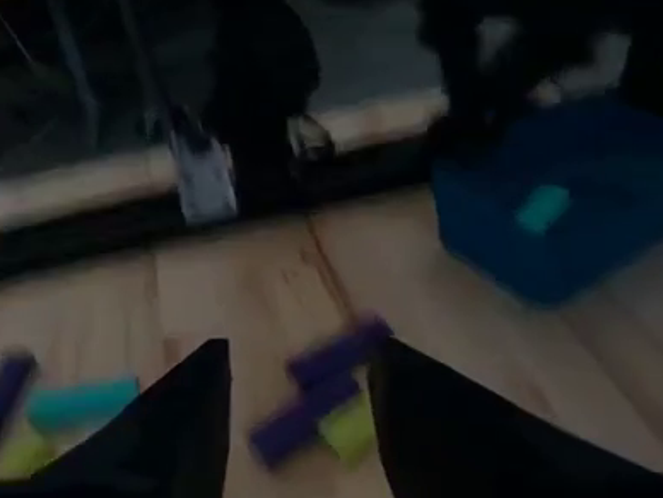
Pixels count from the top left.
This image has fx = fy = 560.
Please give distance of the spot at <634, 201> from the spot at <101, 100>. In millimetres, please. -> 2826 mm
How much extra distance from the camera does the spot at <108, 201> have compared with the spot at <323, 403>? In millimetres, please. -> 199 mm
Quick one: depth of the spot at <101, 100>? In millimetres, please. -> 2748 mm
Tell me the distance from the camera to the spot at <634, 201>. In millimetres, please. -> 400 mm
